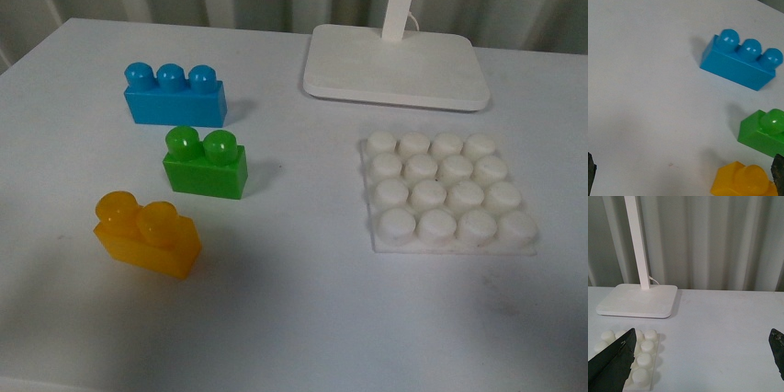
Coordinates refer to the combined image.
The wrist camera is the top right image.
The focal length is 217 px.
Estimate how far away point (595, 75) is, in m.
0.257
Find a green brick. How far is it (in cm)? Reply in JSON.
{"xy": [775, 131], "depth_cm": 23.2}
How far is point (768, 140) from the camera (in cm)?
24.6
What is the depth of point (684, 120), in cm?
26.0
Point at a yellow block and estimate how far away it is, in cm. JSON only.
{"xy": [746, 189], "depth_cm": 18.8}
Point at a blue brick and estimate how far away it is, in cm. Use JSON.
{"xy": [742, 61], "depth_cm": 27.5}
